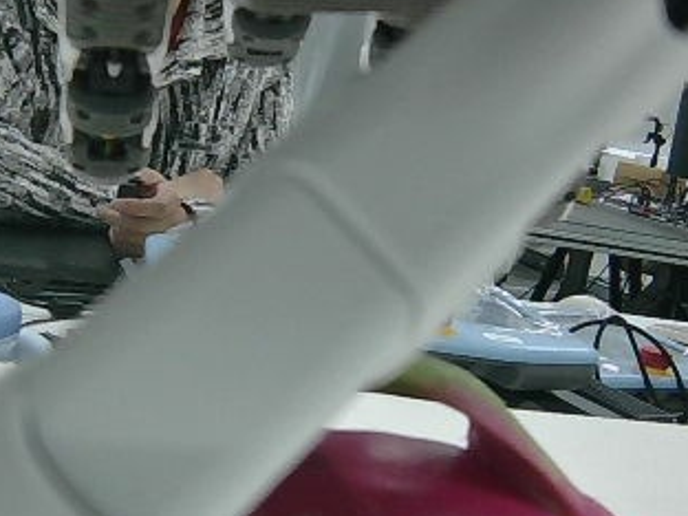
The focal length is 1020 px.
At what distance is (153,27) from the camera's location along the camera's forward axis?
147 mm

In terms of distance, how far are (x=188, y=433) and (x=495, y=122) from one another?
0.028m

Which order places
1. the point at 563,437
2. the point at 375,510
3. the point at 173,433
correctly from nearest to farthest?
the point at 173,433 → the point at 375,510 → the point at 563,437

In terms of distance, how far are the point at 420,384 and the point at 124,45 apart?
75 millimetres

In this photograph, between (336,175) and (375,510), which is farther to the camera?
(375,510)

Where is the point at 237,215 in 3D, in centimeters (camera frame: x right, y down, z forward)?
(-0.7, -0.3, 6.8)

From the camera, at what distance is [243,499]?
0.218 ft

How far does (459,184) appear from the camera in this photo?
6.7 cm

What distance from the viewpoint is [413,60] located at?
2.76 inches

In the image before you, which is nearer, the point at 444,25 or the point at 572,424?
the point at 444,25

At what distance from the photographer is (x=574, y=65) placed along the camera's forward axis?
0.070m

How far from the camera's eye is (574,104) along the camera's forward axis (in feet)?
0.229

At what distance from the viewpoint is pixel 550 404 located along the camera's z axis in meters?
0.712

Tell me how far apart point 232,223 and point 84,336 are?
12 millimetres

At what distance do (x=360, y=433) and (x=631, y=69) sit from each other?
0.119 m

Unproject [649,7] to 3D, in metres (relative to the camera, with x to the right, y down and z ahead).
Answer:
(0.021, -0.017, 0.071)

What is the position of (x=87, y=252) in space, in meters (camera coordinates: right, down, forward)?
(-0.262, -0.006, 1.031)

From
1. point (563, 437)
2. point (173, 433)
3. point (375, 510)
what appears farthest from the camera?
point (563, 437)

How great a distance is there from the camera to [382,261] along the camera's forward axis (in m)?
0.066

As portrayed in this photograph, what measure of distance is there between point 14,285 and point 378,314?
906 mm

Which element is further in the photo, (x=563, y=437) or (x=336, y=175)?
(x=563, y=437)

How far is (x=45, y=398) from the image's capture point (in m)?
0.064
